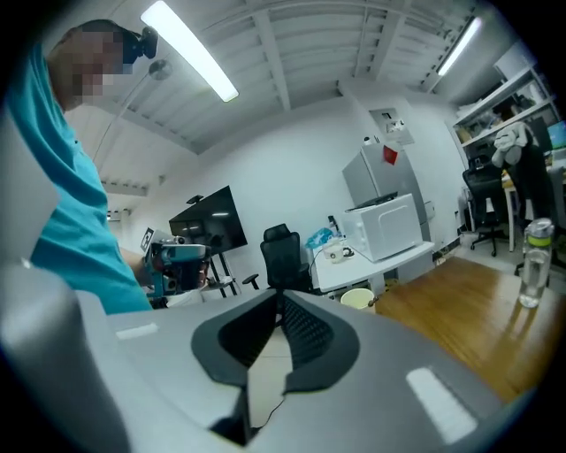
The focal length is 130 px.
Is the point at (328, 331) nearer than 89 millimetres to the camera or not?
yes
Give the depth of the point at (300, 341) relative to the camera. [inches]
3.0 inches
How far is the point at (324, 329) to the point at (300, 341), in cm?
3.5 centimetres
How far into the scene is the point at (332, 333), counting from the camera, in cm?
5.1 centimetres
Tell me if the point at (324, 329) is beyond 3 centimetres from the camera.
yes
